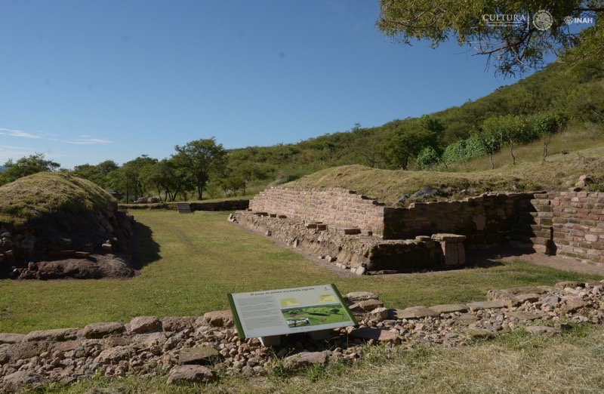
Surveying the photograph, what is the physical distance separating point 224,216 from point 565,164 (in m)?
17.6

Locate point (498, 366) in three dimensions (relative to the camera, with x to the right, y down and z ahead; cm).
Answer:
(169, 146, 374)

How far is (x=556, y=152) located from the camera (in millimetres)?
19578

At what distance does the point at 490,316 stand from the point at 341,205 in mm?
9340

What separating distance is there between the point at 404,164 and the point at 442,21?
2217 centimetres

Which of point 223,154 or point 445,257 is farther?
point 223,154

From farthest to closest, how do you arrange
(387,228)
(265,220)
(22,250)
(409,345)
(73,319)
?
(265,220) → (387,228) → (22,250) → (73,319) → (409,345)

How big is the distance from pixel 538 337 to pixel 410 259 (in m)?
5.75

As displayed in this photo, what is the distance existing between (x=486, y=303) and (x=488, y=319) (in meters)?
0.89

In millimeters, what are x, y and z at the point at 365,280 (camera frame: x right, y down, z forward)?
(1315, 1719, 8977)

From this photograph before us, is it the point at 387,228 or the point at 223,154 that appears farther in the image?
the point at 223,154

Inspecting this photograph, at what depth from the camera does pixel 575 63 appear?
27.5 ft

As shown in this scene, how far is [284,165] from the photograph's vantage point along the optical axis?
52594 millimetres

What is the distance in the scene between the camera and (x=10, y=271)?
364 inches

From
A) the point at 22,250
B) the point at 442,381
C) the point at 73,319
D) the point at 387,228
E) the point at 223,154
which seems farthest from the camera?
the point at 223,154

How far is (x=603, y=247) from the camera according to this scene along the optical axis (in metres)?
9.44

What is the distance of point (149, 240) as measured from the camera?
15.3 metres

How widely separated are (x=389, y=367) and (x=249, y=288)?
15.3 ft

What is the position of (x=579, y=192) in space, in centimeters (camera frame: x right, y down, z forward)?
(649, -11, 1019)

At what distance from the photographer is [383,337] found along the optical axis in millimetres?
4609

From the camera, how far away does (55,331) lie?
15.8ft

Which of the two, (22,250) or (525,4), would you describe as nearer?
(525,4)

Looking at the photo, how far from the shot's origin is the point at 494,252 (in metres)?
11.4
